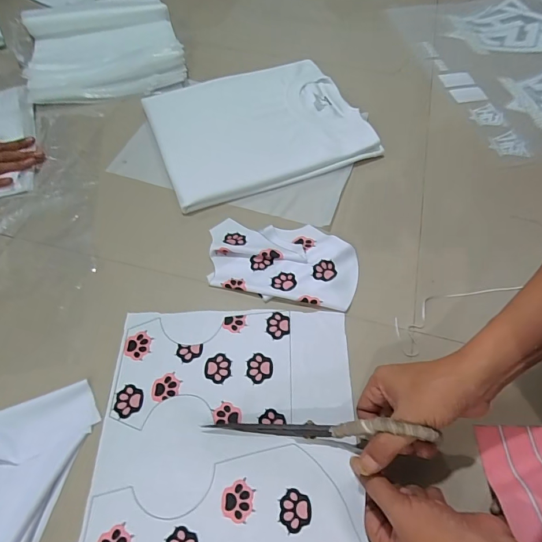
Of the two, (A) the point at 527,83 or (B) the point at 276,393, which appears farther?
(A) the point at 527,83

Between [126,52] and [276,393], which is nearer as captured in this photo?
[276,393]

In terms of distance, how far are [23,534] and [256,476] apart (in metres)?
0.233

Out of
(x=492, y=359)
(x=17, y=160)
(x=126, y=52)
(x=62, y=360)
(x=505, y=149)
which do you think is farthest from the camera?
(x=126, y=52)

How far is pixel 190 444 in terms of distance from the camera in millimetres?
433

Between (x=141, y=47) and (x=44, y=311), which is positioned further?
(x=141, y=47)

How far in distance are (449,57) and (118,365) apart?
3.135ft

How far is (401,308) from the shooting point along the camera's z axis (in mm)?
529

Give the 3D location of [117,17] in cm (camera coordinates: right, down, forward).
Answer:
(-35.3, -58.5, 88.7)

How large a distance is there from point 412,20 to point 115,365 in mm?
1021

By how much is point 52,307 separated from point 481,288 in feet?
1.964

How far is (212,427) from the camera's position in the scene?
1.429ft

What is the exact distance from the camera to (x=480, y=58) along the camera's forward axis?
890 mm

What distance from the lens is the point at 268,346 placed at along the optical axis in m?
0.500

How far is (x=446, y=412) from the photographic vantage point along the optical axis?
1.135ft

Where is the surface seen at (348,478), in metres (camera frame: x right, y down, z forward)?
(0.080, 0.212, 0.396)

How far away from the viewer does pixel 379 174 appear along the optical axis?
26.46 inches

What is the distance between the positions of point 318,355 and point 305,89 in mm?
542

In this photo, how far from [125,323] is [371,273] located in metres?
0.351

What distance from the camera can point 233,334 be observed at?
1.665 ft

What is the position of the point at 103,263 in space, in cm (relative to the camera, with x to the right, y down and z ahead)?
(-24.4, -1.2, 56.8)

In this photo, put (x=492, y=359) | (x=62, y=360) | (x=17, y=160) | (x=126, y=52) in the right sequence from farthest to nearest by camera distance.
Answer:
(x=126, y=52), (x=17, y=160), (x=62, y=360), (x=492, y=359)

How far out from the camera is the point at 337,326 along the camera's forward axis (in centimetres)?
51.5
